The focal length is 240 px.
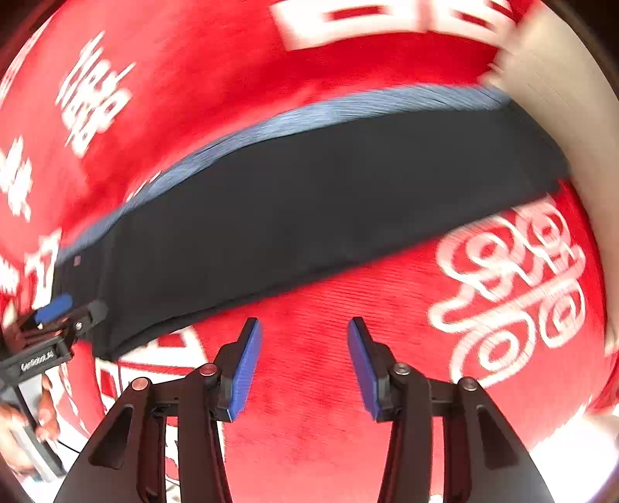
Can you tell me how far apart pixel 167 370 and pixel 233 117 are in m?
0.305

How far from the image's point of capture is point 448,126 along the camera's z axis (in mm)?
181

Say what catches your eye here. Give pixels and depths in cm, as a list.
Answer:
- red blanket [348, 387]: 14.3 cm

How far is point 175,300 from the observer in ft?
0.629

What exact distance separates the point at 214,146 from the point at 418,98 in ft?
0.793

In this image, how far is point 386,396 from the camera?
0.067m

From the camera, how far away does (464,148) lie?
170 mm

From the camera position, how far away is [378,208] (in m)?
0.171

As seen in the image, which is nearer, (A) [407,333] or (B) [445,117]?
(A) [407,333]

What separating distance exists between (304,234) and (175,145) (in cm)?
26.6

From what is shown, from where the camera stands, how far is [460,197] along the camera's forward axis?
0.159 meters

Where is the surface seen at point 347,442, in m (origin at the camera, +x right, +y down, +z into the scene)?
(0.031, 0.125, 0.133)

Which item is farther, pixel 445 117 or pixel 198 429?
pixel 445 117

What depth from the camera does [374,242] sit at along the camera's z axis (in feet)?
0.544

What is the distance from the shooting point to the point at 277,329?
16.6 cm

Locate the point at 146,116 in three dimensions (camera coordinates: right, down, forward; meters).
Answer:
(-0.215, -0.201, 0.224)

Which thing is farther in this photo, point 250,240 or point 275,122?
point 275,122

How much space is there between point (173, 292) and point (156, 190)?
145mm
